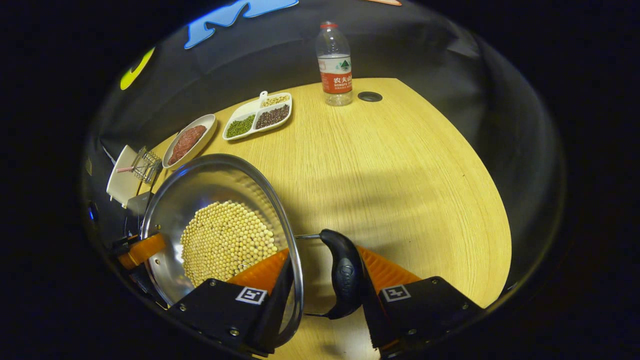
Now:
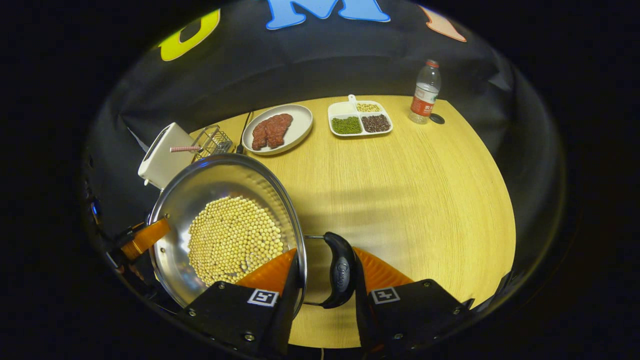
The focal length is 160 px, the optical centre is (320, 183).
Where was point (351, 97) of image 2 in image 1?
[263, 94]
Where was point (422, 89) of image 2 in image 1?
[322, 58]
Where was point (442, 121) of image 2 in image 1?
[378, 98]
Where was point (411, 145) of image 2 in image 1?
[310, 134]
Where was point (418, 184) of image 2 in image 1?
[302, 191]
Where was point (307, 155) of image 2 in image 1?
hidden
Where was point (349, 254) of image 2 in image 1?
on the gripper
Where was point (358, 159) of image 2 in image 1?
hidden
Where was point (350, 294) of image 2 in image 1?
on the gripper
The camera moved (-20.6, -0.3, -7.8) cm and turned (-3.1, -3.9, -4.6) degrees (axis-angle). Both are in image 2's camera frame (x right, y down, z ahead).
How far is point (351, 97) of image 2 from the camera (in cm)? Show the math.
Same point in image 1: (263, 94)
Lens distortion: too large to triangulate
Depth ≈ 42.9 cm
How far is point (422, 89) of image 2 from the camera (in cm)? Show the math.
Same point in image 1: (322, 58)
Lens distortion: too large to triangulate
Depth ≈ 26.0 cm
